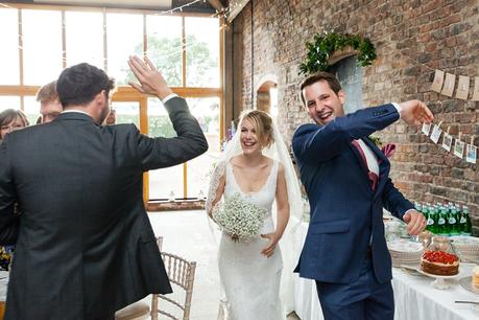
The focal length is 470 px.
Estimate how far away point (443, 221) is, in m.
3.031
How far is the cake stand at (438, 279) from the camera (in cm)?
214.1
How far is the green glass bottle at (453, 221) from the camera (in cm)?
306.6
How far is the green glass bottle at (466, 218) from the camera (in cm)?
305.9
